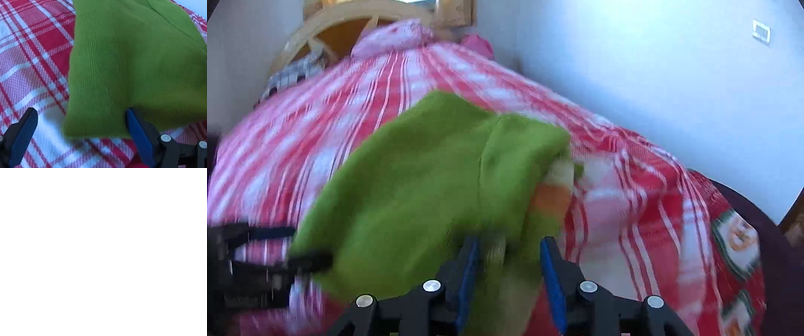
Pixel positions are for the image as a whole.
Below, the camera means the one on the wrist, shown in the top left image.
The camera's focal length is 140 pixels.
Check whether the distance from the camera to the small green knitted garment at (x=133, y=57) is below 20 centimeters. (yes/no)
Yes

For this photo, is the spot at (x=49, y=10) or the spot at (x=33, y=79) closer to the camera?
The spot at (x=33, y=79)

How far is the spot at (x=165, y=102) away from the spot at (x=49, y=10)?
Approx. 21.1 centimeters

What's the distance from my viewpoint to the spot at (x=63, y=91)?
Approx. 13.5 centimeters

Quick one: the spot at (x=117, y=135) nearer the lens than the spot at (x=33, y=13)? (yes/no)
Yes

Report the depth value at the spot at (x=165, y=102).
Approx. 11.5 centimeters

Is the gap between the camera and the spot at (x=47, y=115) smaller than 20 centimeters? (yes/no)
Yes

